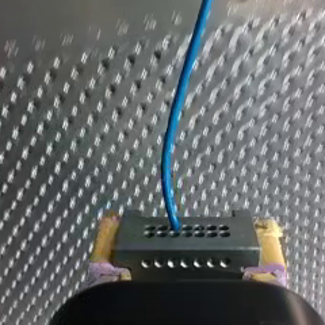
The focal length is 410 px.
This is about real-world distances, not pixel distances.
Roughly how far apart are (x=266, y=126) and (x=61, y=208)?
7.78 inches

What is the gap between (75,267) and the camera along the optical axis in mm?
423

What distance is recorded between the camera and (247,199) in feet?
1.284

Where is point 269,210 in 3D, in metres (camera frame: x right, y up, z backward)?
(0.106, -0.048, -0.401)

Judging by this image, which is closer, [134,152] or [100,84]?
[100,84]

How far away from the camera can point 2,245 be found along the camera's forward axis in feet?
1.306

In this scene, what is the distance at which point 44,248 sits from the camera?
40.5 cm

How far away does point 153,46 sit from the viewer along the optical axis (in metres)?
0.302

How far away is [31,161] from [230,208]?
188 millimetres

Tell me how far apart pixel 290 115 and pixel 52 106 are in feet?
0.640

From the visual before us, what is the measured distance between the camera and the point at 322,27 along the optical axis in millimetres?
303

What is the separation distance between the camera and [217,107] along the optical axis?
0.333 metres

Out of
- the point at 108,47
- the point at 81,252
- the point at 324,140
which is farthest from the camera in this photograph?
the point at 81,252

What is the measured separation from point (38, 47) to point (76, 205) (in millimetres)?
145

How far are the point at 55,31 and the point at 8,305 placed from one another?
0.304 m

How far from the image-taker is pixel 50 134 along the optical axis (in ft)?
1.101

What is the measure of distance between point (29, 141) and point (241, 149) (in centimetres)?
17.9

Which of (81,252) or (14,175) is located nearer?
(14,175)

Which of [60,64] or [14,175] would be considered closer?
[60,64]

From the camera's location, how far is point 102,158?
35.2 centimetres

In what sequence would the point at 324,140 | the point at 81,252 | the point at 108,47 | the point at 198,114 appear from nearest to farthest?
the point at 108,47 < the point at 198,114 < the point at 324,140 < the point at 81,252

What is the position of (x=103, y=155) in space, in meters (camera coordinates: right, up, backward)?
(-0.050, 0.006, -0.350)

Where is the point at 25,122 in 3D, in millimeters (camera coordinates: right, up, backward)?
(-108, 31, -328)
